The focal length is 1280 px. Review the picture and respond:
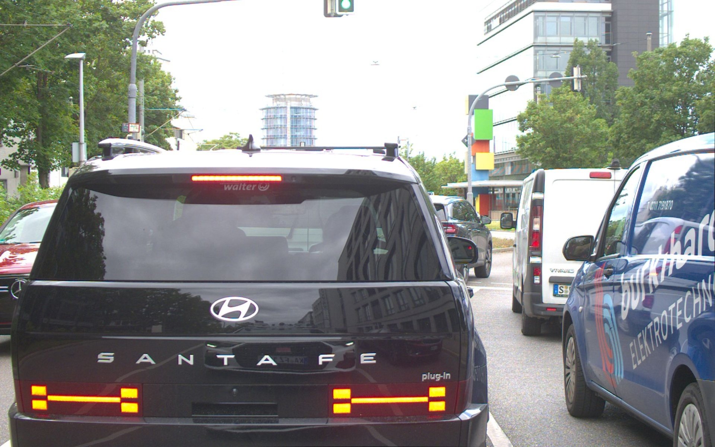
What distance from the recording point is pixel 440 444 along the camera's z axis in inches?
170

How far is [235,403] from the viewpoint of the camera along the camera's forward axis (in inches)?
172

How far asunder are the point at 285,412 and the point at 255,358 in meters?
0.21

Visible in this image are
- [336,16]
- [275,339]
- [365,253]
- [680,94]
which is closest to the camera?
[275,339]

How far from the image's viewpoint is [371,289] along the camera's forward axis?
4.34m

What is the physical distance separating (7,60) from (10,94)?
5496mm

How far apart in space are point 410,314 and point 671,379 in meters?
2.51

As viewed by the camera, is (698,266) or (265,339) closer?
(265,339)

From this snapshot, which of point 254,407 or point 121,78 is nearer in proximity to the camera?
point 254,407

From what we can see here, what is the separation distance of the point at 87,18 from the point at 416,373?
142ft

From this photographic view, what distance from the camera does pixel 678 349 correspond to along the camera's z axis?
20.2ft

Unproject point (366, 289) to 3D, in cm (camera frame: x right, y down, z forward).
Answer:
(4, 24, 442)

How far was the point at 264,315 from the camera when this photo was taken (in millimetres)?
4358

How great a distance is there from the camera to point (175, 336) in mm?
4336

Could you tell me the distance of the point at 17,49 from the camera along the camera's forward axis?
139ft

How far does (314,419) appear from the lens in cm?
439

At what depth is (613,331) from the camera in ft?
26.0

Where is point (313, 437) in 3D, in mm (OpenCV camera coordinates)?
(-142, 744, 4383)

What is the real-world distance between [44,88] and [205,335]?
4705 centimetres

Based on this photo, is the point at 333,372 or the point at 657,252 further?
the point at 657,252

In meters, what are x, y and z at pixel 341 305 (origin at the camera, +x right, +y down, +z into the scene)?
(-0.05, 0.30, 4.48)

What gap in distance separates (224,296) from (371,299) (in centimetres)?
51

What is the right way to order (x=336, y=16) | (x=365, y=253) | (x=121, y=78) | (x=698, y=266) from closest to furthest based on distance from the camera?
(x=365, y=253) → (x=698, y=266) → (x=336, y=16) → (x=121, y=78)
